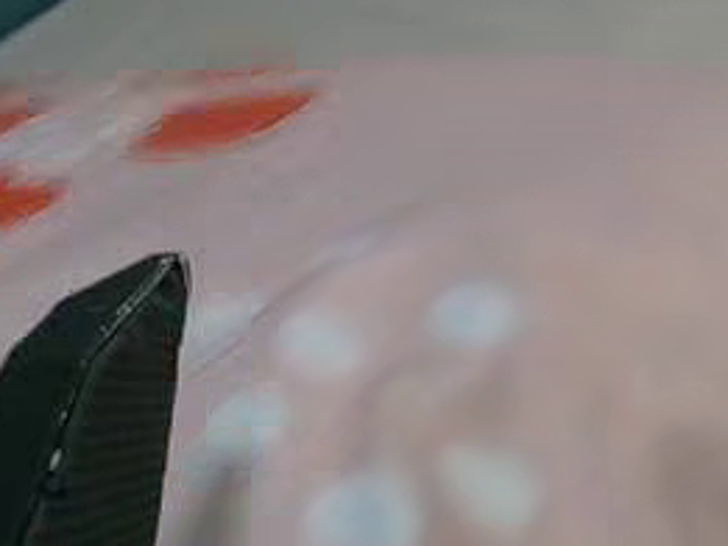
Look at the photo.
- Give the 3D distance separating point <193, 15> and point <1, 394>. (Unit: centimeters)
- 87.7 cm
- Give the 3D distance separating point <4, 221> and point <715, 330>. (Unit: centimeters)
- 17.4 cm
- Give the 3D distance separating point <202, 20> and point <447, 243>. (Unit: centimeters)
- 76.7 cm
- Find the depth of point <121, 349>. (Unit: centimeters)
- 9.8 cm
